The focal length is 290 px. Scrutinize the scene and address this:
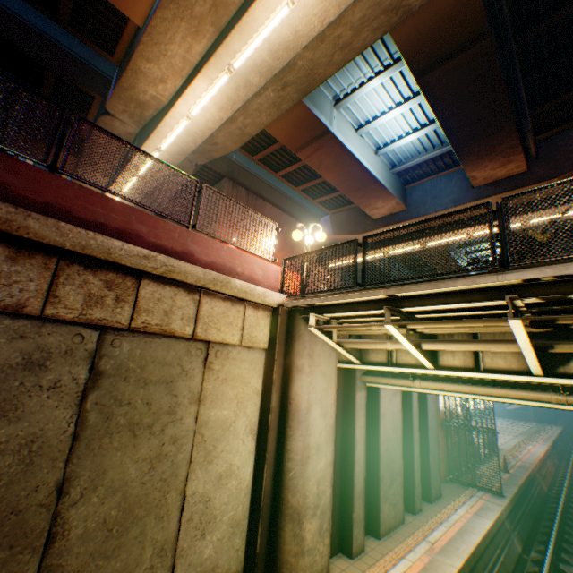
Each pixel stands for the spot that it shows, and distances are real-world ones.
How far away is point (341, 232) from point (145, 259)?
16.1 meters

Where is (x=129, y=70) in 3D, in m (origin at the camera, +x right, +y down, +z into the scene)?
(-4.97, -6.85, 9.07)

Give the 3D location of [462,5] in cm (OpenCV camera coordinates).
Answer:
(459, -732, 747)

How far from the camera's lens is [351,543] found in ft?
23.9

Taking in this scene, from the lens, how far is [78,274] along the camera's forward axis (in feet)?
14.9

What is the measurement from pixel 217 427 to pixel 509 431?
120 ft

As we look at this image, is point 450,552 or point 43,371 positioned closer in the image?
point 43,371

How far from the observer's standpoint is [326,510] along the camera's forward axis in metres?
6.74

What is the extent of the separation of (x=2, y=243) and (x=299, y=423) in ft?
20.4

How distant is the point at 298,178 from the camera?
58.4ft

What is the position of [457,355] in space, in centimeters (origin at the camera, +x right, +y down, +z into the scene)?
(374, 152, 628)

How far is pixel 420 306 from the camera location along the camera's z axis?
5191 millimetres

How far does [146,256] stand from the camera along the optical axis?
204 inches

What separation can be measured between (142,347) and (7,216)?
8.82 ft

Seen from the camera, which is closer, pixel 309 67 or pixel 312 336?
pixel 312 336

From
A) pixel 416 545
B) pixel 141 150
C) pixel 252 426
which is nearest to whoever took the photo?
pixel 141 150

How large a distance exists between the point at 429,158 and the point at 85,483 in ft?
56.3

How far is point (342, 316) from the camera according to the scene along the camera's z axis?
7.29 metres

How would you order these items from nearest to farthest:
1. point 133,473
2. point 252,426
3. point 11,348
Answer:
point 11,348 → point 133,473 → point 252,426

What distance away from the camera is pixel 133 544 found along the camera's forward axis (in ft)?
15.2

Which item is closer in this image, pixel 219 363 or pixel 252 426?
pixel 219 363

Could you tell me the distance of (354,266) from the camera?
20.6ft

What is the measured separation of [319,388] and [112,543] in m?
4.65
